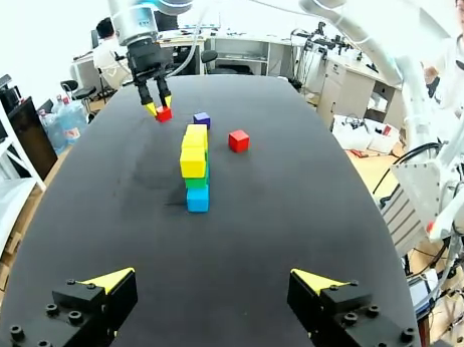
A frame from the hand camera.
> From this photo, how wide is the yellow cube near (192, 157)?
0.033 meters.
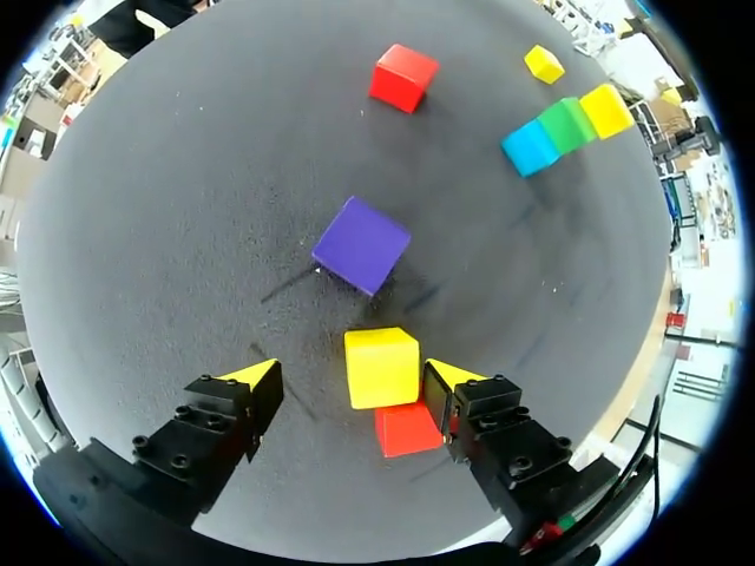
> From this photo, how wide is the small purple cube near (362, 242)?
0.029 meters.
